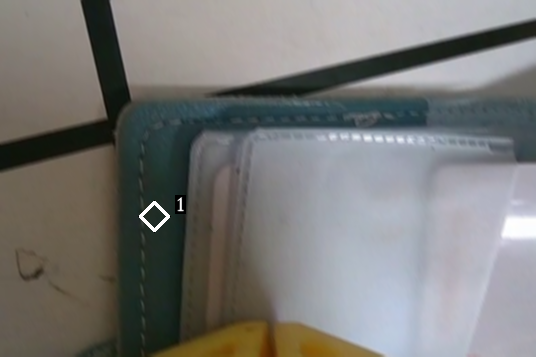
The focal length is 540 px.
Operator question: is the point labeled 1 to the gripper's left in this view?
yes
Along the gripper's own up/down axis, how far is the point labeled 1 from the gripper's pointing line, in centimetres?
up 2.6
